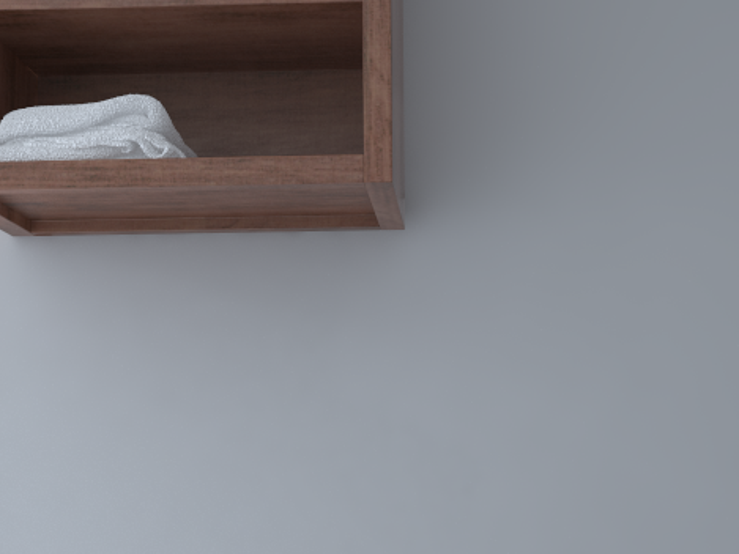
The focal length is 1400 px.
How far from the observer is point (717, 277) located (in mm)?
2224

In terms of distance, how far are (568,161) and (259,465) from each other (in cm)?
70

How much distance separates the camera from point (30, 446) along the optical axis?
2.27 meters

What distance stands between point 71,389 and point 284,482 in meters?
0.38

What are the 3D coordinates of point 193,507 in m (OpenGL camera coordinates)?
(-0.28, -0.37, -2.23)

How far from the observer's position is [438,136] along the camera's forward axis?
229 cm

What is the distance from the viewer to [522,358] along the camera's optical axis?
2.23 meters

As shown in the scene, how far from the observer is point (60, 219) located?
2.28m

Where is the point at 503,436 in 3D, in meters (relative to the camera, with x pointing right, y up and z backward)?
(0.21, -0.25, -2.21)

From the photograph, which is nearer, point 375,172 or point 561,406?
point 375,172

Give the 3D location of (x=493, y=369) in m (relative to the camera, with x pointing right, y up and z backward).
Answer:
(0.20, -0.15, -2.23)

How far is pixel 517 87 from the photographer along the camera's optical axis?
2.30 metres

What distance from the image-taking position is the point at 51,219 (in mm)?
2279

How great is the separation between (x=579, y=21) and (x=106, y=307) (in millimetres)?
908

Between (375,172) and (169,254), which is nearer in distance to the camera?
(375,172)

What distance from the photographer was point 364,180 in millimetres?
1925

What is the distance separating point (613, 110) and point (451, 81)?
0.27 m

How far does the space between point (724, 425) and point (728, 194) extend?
1.22 feet

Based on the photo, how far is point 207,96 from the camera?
7.59 feet

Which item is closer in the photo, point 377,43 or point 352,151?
point 377,43

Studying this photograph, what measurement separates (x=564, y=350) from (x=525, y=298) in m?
0.10
